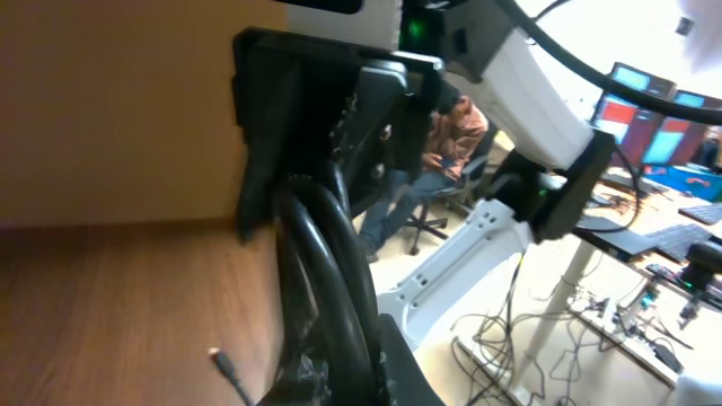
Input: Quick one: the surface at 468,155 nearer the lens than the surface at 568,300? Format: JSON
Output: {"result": false}
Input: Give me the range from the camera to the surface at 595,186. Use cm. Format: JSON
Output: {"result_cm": 39.9}
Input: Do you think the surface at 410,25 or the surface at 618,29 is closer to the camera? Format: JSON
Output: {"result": "surface at 410,25"}
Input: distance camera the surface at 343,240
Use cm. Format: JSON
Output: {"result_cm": 8.4}
